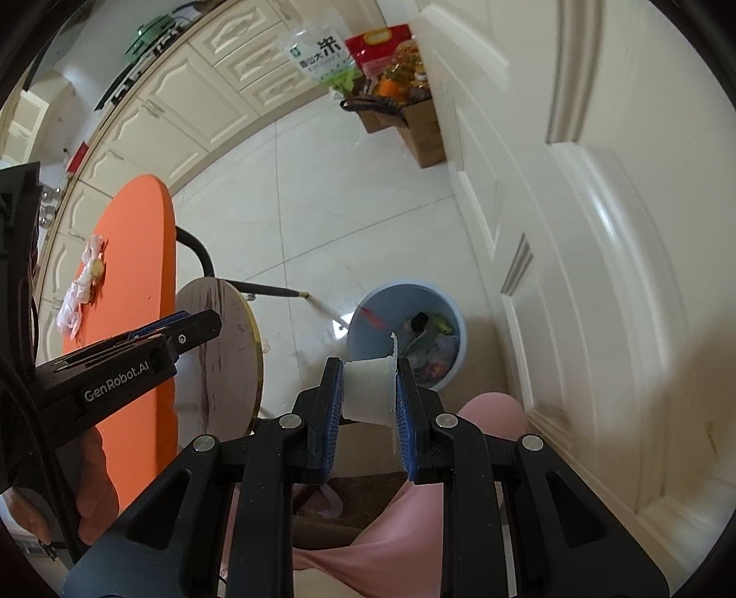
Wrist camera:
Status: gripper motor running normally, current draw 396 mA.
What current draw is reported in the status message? 396 mA.
The surface at x=372, y=118 is how far from the camera? 40.3 in.
Distance of the surface at x=467, y=105 from camera < 20 in? (Y/N) Y.
How far back from the lens is the red wrapper @ x=370, y=317? 26.2 in.
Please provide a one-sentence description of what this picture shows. A black two-jawed gripper holds a white object above a light blue bin on a tiled kitchen floor, with an orange surface to the left and a white panelled door to the right.
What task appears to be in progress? Disposing of a white item in a bin.
Let me know whether the point @ x=368, y=391 is farther from the camera than 9 in. (Y/N) N.
